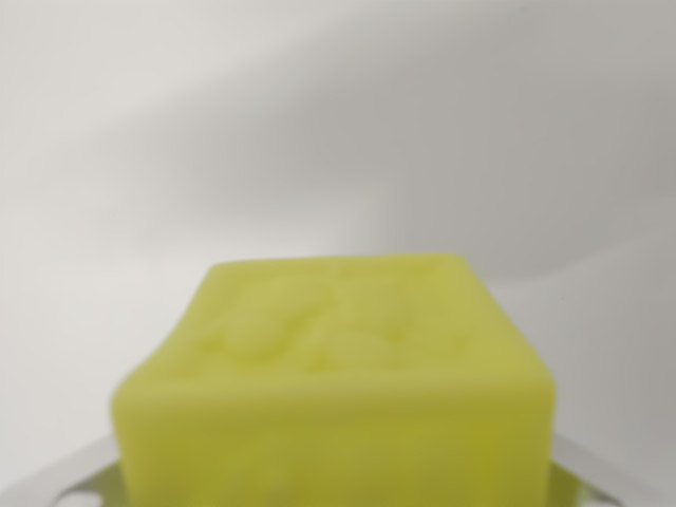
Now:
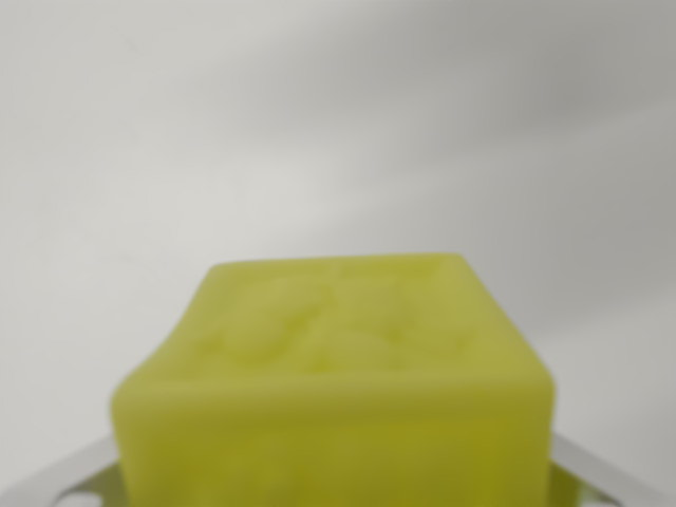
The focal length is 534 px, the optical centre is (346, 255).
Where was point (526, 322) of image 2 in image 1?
[636, 470]
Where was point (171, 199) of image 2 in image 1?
[40, 276]
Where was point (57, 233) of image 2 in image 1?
out of view
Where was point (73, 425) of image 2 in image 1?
out of view
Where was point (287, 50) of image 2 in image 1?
[231, 17]
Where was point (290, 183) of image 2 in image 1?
[244, 250]
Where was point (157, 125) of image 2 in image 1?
[7, 152]
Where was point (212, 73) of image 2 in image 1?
[97, 60]
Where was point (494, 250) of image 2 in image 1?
[591, 359]
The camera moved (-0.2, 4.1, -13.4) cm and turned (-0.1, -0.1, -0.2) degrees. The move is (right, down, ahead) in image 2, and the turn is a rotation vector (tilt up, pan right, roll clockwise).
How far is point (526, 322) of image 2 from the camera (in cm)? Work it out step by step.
In image 1: (636, 470)
Lens distortion: small
With the camera's turn undone = (636, 470) rotated by (0.1, 0.1, 0.2) degrees = (636, 470)
Disparity in y = 470 - 322 = 148 px
Pixels from centre = 470 - 255 = 215 px
Depth = (focal length * move down - pixels from centre * move ahead) / disparity = (534 * 4.1 - 215 * (-13.4)) / 148 = (2189.4 - (-2881)) / 148 = 5070.4 / 148 = 34.3 cm
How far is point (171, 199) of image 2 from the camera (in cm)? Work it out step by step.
In image 1: (40, 276)
Lens distortion: small
With the camera's turn undone = (40, 276) rotated by (0.1, 0.1, 0.2) degrees = (41, 274)
Disparity in x = 41 - 171 = -130 px
Pixels from centre = 41 - 346 = -305 px
Depth = (focal length * move right - pixels from centre * move ahead) / disparity = (534 * (-0.2) - (-305) * (-13.4)) / (-130) = (-106.8 - 4087) / (-130) = -4193.8 / (-130) = 32.3 cm
